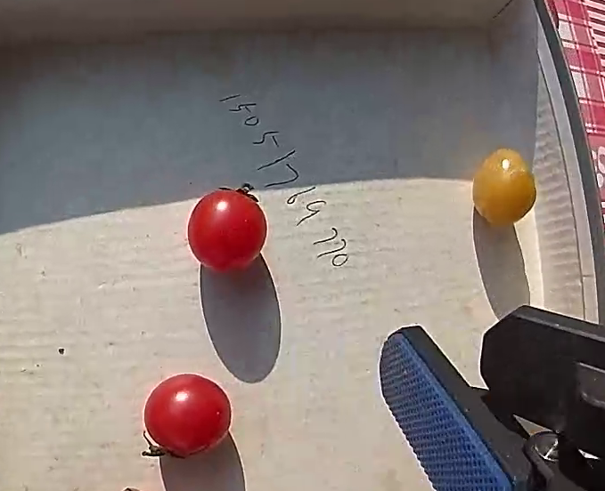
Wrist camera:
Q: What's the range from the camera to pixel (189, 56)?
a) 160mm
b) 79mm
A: a) 160mm
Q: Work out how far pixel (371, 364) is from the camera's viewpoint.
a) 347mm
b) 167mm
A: b) 167mm
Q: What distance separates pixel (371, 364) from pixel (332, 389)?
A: 14mm.
